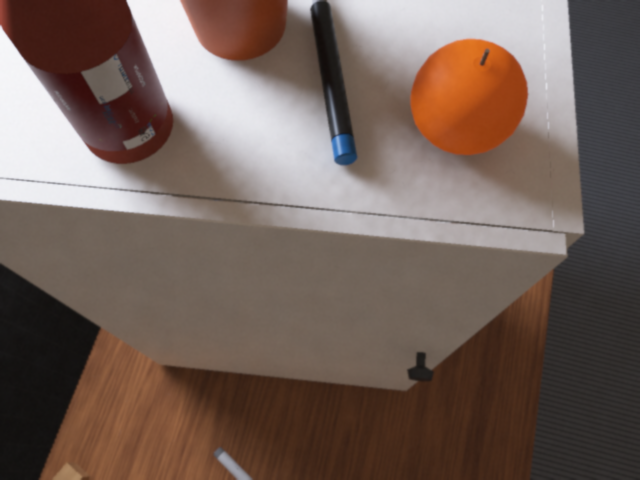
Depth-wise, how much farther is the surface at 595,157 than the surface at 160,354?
Estimated 119.3 cm.

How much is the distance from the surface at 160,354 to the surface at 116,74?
Close to 60.0 cm.

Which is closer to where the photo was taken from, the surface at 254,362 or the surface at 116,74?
The nearer one is the surface at 116,74.

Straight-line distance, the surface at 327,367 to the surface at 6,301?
Close to 62.4 cm.

